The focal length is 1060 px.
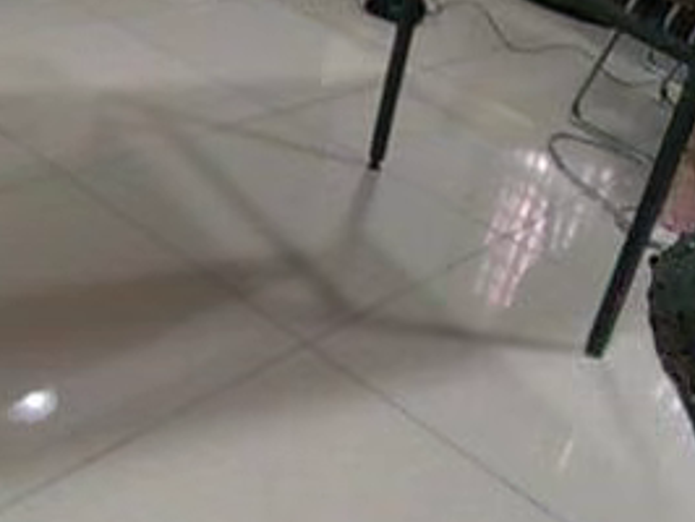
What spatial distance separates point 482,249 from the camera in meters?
1.689

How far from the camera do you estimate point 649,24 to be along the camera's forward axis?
4.462ft

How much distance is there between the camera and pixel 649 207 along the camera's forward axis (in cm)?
142.9

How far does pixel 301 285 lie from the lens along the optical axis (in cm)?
149.9

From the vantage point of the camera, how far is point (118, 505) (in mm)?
1109
